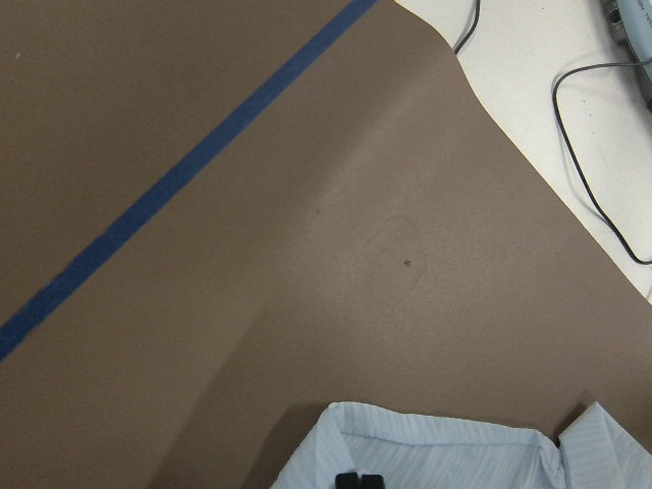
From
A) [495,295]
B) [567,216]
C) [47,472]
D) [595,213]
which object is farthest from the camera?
[595,213]

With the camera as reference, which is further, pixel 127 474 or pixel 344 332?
pixel 344 332

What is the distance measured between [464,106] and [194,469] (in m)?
0.25

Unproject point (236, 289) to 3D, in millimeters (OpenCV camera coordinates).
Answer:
(-43, 21, 230)

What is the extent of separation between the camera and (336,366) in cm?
24.5

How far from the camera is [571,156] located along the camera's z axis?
481mm

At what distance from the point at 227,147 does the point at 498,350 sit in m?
0.20

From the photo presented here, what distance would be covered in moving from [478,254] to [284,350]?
0.13 meters

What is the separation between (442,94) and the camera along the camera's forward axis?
11.52 inches

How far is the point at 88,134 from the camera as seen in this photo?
21.2cm

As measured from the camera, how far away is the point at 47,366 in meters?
0.20

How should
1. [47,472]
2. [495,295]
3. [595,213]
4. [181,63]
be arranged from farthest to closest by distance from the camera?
[595,213], [495,295], [181,63], [47,472]

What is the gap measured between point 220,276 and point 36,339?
8.0 cm

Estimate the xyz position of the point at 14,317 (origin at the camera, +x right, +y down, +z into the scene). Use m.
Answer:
(-0.128, 0.029, 0.193)

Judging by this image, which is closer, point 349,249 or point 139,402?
point 139,402

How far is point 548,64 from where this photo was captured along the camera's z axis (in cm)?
48.5

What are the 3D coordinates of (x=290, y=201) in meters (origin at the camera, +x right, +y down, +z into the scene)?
(-0.019, -0.024, 0.246)

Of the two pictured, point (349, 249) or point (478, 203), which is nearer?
point (349, 249)

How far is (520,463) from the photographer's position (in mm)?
282

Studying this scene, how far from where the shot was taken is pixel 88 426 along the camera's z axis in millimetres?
198

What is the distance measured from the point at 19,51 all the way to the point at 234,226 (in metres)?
0.12

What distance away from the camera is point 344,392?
245 millimetres

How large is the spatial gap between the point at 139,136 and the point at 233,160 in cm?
4.5
